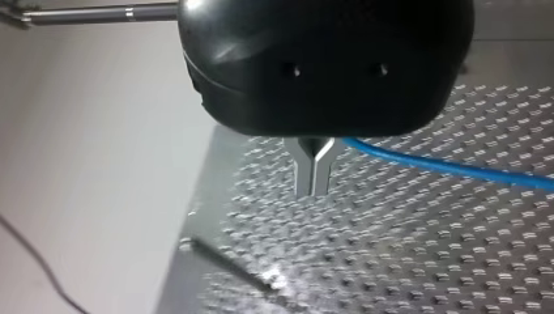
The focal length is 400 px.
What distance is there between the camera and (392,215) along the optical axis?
1.285 ft

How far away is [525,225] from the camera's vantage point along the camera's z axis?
355mm

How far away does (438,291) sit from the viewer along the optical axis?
35.1 centimetres

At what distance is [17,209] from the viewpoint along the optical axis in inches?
21.68

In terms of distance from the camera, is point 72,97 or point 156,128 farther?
point 72,97

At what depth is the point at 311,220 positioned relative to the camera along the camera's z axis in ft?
1.351

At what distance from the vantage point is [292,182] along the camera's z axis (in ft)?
1.438

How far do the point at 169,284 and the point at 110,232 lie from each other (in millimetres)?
120

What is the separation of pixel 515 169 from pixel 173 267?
36.0 cm

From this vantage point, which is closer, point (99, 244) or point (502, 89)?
point (502, 89)

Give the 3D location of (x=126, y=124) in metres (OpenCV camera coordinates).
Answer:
(-0.222, -0.063, 0.569)

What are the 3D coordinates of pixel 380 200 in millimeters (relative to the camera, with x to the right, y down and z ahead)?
(100, 32, 401)

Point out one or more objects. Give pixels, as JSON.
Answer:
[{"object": "blue cable", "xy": [444, 168]}]

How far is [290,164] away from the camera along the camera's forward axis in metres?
0.448

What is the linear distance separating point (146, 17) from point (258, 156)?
39.9 centimetres

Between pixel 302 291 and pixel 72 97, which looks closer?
pixel 302 291

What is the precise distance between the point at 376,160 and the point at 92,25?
1.884 ft

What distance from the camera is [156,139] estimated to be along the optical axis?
1.770 feet
